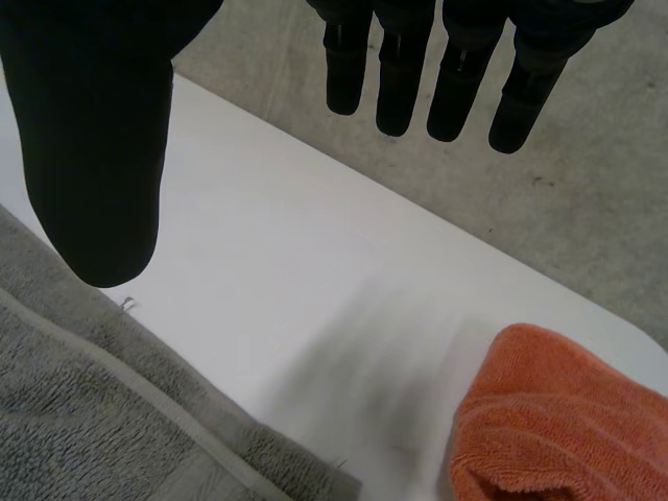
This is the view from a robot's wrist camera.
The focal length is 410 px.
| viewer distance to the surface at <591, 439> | 222 millimetres. |
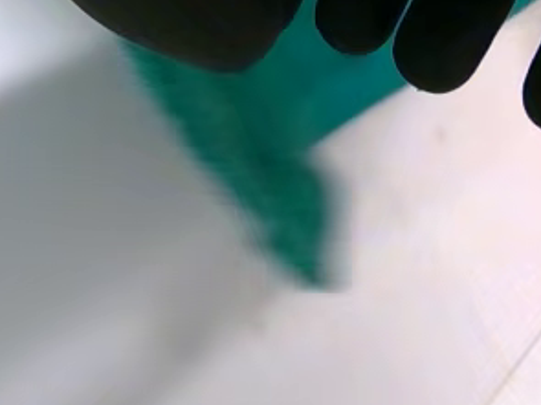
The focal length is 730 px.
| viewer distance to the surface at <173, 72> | 269 millimetres. |
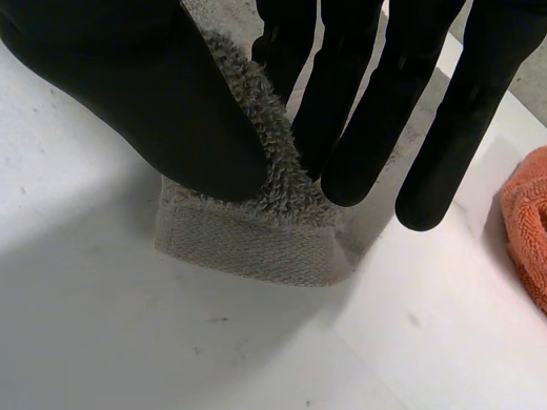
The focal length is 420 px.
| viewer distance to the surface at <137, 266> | 133 millimetres. |
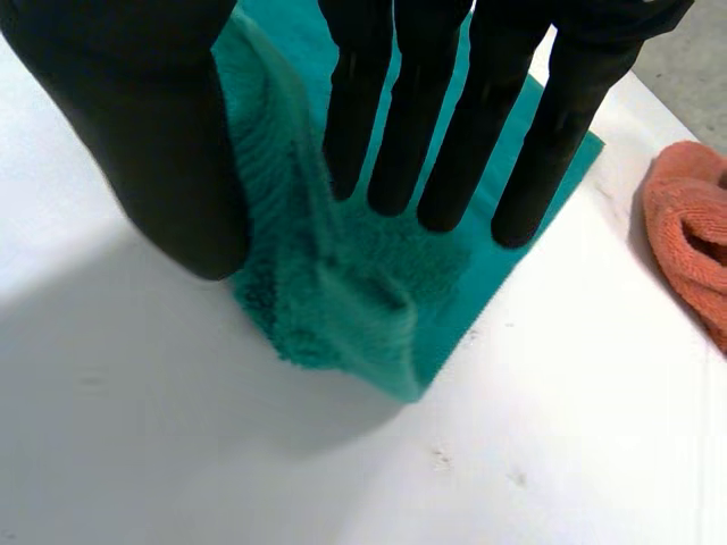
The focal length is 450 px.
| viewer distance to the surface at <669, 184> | 288 millimetres. |
